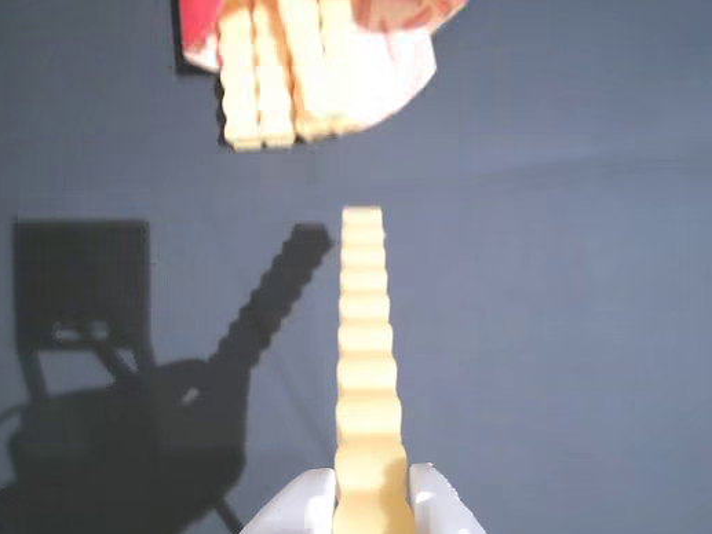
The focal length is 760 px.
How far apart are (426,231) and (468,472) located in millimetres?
78

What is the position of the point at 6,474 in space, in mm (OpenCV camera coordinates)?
(-140, 79, 253)

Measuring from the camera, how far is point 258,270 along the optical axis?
243 mm

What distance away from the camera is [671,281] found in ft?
0.743

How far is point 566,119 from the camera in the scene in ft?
0.762

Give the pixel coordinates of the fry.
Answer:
[369, 410]

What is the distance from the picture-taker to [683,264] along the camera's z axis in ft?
0.741

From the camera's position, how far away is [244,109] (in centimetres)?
23.4

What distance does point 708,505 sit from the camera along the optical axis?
220 mm

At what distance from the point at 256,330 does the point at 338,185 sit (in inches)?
2.11

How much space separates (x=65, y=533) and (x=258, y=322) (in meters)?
0.116

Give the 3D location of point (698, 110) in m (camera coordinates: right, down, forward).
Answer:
(0.113, -0.053, 0.227)

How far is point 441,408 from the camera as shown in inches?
9.22

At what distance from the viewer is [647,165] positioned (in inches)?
9.00

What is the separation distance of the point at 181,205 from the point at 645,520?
188 mm
